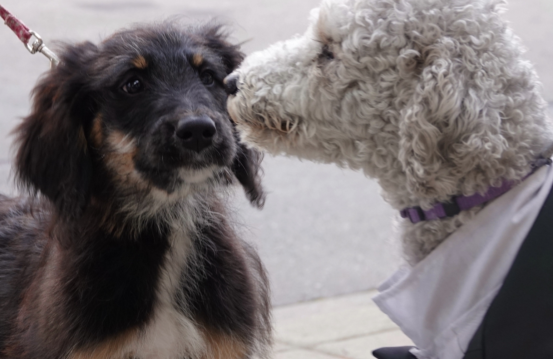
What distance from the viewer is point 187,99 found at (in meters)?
2.78

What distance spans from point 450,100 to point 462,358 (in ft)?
2.43

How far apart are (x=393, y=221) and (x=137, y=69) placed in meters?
1.11

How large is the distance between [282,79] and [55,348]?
48.3 inches

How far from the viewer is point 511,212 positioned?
2159mm

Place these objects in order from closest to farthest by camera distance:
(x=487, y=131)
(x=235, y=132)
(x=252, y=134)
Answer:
1. (x=487, y=131)
2. (x=252, y=134)
3. (x=235, y=132)

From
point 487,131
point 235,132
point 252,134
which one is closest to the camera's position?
point 487,131

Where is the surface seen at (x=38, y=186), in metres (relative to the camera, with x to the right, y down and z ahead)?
(-0.89, 0.02, 2.79)

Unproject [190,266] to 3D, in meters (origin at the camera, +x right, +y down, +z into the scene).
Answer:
(-0.33, 0.33, 2.86)

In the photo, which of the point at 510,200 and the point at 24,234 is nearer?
the point at 510,200

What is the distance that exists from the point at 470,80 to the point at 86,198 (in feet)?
4.81

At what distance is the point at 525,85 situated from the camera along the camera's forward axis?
219 cm

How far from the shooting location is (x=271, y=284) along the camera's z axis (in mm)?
4263

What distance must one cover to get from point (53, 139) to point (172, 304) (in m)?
0.75

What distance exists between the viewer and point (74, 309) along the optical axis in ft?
8.66

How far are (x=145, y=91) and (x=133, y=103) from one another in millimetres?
67

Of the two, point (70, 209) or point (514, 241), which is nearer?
point (514, 241)

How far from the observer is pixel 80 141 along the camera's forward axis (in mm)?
2806

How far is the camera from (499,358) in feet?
6.86

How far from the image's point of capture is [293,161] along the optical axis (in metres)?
6.30

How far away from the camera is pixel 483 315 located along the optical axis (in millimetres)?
2138

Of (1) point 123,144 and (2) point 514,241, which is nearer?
(2) point 514,241

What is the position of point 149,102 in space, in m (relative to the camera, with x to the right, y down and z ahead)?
(-0.48, -0.29, 2.79)
